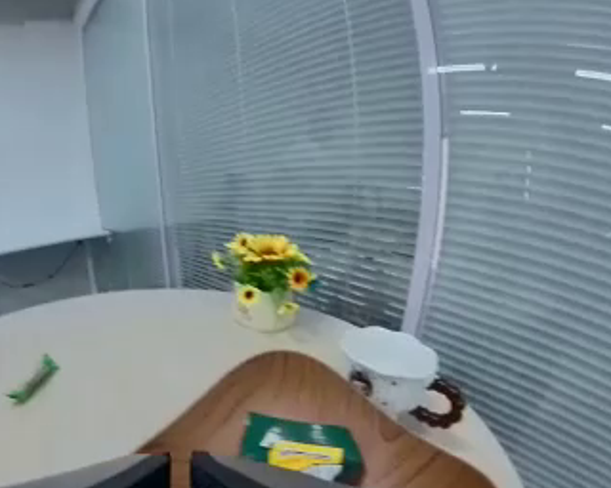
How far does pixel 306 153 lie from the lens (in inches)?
30.37

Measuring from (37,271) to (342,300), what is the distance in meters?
2.091

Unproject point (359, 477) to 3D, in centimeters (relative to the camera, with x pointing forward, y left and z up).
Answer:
(20.2, -6.1, -18.6)

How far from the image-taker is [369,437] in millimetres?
227

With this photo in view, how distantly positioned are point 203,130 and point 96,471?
3.590 feet

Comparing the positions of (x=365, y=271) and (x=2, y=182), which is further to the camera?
(x=2, y=182)

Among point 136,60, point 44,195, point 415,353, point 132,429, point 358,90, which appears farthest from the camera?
point 44,195

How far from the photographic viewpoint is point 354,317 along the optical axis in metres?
0.742

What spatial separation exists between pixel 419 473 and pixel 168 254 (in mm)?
1295

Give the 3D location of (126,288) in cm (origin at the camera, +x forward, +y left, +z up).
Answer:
(164.3, 116.4, -26.5)

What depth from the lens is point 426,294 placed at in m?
0.613

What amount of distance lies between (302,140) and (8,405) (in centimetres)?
82.4

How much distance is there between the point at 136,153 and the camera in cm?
129.9

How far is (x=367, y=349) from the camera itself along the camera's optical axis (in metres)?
0.320

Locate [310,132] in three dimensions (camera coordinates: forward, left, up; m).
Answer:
(0.755, -0.021, 0.279)

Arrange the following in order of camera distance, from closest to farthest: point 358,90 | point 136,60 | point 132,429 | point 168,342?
point 132,429, point 168,342, point 358,90, point 136,60

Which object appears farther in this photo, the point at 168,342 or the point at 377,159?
the point at 377,159

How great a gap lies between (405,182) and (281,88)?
0.408 m

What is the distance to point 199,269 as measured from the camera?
3.683 ft

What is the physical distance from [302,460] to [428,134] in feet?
1.953

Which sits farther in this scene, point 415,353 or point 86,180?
point 86,180

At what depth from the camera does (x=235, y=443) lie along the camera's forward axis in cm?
21.5

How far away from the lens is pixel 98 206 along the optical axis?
1.802m
